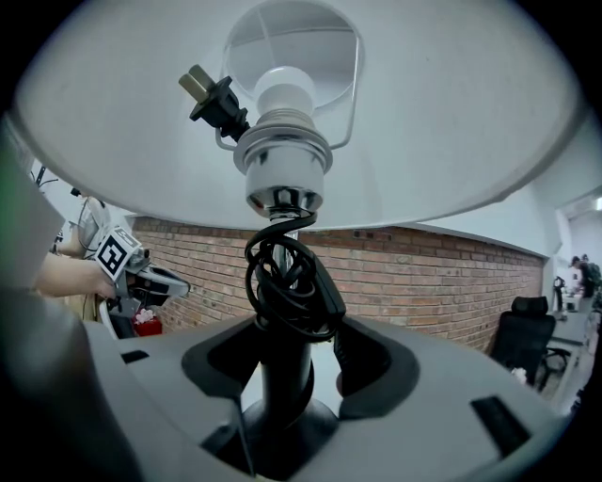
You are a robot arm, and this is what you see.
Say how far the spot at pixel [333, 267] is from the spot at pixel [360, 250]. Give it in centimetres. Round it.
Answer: approx. 18 centimetres
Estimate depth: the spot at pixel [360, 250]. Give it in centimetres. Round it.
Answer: approx. 73 centimetres
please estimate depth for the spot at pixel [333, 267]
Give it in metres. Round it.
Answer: approx. 0.74 metres
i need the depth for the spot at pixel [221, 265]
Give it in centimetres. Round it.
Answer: approx. 82 centimetres
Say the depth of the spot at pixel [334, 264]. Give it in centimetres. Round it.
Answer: approx. 74 centimetres
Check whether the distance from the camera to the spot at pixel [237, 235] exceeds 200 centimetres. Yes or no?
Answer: no
